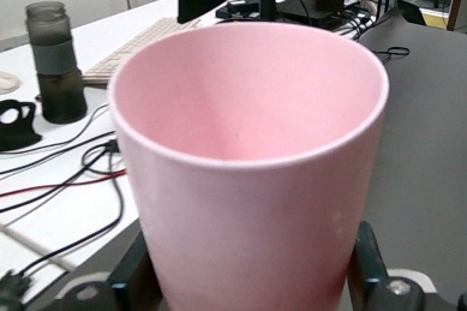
Q1. In image pixel coordinates, with x growing rightward, does the pink cup have a smaller x value than the dark cylindrical bottle near (60, 81)?
A1. no

Q2. The gripper is over the dark cylindrical bottle near (60, 81) and must go to the pink cup. Which way across the image should it move, left or right?
A2. right

Q3. If the camera may only move in a straight line, which of the pink cup or the dark cylindrical bottle near (60, 81) is the shorter trip to bump?
A3. the pink cup

Q4. If you counted objects on each side of the photo's vertical midline, which side's count, left or right, would include the pale keyboard near (97, 77)?
A4. left

Q5. Assuming they are the same real size, which would fill less of this camera's frame, the dark cylindrical bottle near (60, 81) or the pink cup?
A5. the dark cylindrical bottle

